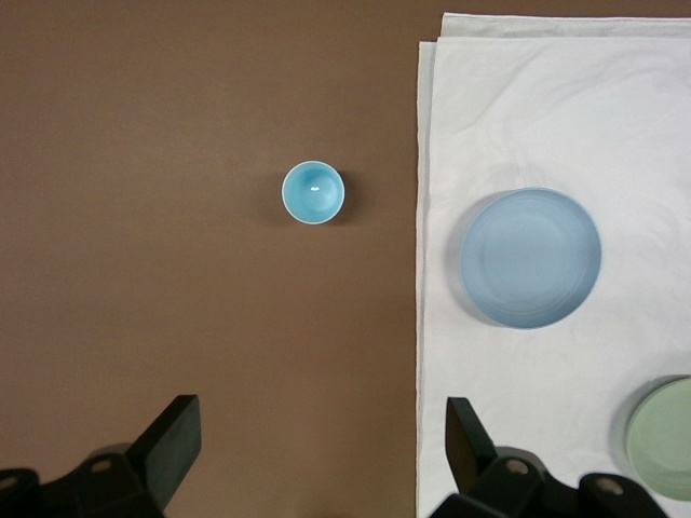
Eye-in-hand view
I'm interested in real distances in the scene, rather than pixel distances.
Between the point at (502, 375) and the point at (489, 296), the distance is 13 centimetres.
Between the point at (351, 311) and the point at (257, 212), the distance is 20 centimetres.
Between the point at (612, 331) and the point at (37, 183), the distance is 86 centimetres.
The point at (257, 212) lies at roughly 60 centimetres from the camera.
Relative to the camera, the point at (502, 375) sits at a depth of 62 centimetres.
The point at (612, 331) has a depth from the camera of 61 centimetres.
